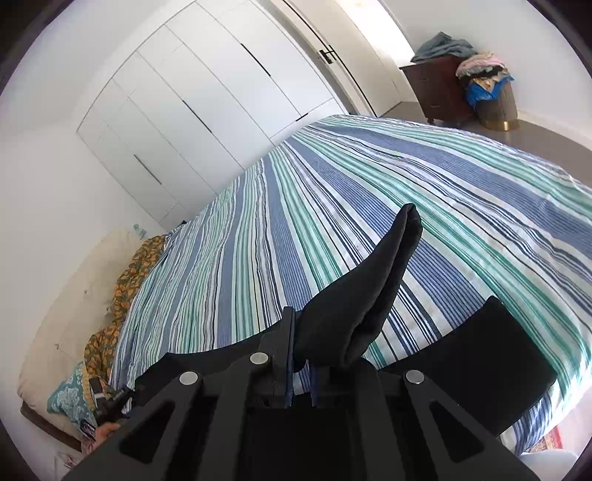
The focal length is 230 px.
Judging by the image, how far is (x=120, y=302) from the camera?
0.996 meters

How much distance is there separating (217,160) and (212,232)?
1336 mm

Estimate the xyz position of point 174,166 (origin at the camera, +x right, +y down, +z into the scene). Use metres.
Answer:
(-1.271, -0.886, 1.936)

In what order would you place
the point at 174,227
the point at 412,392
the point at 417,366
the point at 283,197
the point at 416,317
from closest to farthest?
the point at 412,392, the point at 417,366, the point at 416,317, the point at 283,197, the point at 174,227

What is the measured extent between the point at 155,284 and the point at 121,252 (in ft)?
2.159

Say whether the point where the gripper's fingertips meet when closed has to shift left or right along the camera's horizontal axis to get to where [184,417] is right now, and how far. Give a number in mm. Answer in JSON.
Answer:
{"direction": "left", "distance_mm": 35}

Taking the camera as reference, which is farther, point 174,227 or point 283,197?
point 174,227

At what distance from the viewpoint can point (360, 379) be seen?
6.8cm

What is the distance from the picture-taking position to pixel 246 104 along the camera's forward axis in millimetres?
1751

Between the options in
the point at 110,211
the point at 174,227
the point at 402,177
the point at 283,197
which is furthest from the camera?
the point at 174,227

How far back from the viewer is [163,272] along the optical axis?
1.126m

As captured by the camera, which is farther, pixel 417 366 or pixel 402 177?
pixel 402 177

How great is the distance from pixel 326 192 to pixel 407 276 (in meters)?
0.347

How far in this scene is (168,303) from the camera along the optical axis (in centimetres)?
76.9

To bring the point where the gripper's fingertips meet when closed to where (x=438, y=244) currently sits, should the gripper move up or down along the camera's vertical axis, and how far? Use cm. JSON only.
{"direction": "up", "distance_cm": 5.1}

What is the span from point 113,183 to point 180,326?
2.250 meters

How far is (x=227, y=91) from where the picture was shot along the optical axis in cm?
164.0

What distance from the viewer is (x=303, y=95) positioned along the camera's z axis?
5.859 feet

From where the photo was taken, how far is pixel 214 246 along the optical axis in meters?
0.860

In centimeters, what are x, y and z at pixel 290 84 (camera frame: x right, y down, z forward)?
(-8.5, -159.4, 170.2)

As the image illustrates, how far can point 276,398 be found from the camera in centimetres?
6.4

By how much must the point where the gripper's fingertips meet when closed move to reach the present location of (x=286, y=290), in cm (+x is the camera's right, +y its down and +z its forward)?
(-2.5, 3.1, 28.9)

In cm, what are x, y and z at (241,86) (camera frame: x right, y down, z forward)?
(-53.9, -155.5, 163.6)

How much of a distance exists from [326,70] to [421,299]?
2.460 m

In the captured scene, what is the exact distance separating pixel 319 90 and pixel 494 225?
2.179 m

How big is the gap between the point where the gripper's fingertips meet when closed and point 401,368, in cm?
15.7

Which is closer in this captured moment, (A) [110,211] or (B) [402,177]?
(B) [402,177]
